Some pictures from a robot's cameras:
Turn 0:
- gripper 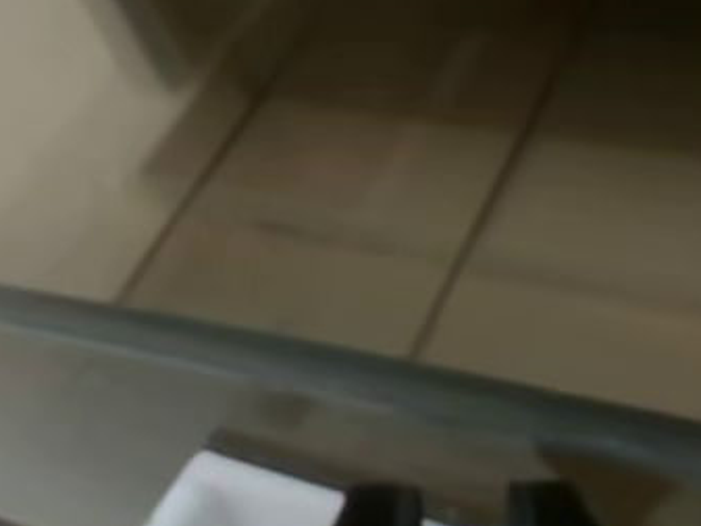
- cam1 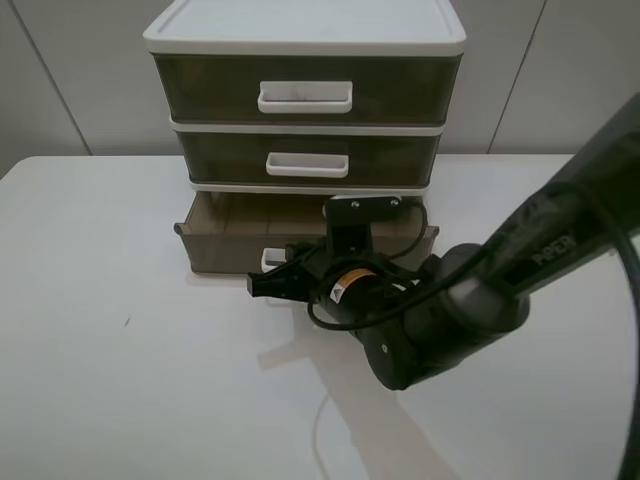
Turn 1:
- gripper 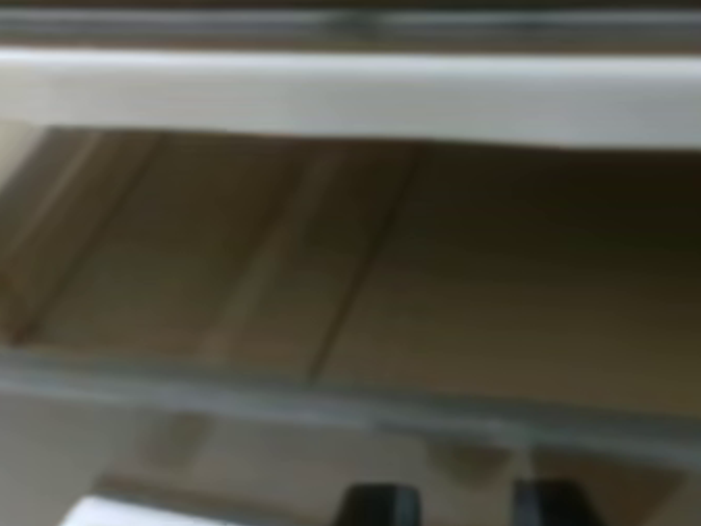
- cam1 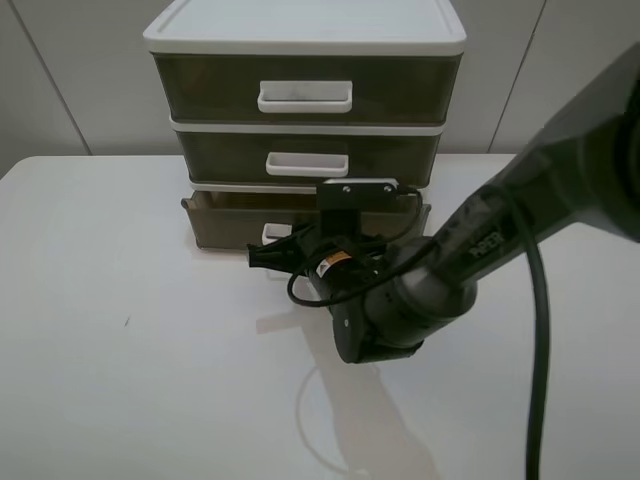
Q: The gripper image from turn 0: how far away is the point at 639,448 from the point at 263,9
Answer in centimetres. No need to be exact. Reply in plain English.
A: The distance separating the point at 263,9 and the point at 639,448 is roughly 22 cm.
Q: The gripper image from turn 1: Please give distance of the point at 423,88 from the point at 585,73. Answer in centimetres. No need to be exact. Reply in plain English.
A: A straight line from the point at 423,88 to the point at 585,73 would be 2 cm long.
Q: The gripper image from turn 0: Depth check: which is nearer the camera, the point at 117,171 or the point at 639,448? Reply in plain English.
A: Comparing the point at 117,171 and the point at 639,448, the smaller distance from the camera belongs to the point at 639,448.
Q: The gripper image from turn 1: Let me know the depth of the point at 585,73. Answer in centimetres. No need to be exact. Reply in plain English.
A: From where the picture was taken, the point at 585,73 is about 14 cm away.
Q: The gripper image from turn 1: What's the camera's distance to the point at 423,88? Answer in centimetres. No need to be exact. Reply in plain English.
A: In camera coordinates, the point at 423,88 has a depth of 15 cm.
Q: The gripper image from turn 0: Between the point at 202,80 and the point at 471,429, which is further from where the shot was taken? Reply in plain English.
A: Looking at the point at 471,429 and the point at 202,80, the one further back is the point at 202,80.
